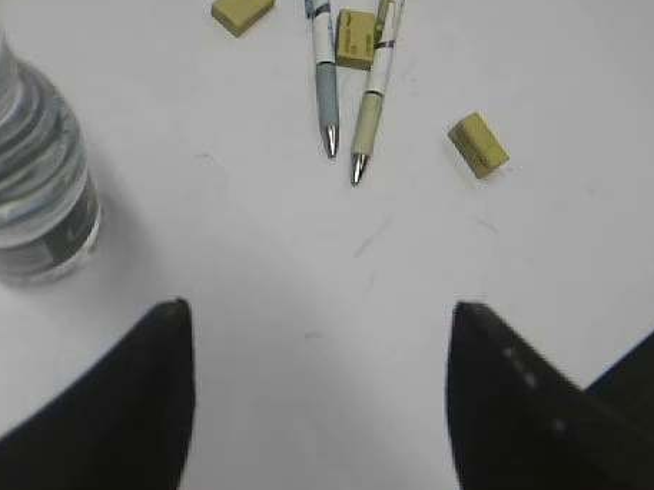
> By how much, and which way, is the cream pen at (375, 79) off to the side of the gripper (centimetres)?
Right by 3.5 cm
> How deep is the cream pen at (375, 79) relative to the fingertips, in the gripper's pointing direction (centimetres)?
About 28.9 cm
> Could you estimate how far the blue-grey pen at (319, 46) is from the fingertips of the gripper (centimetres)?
About 29.8 cm
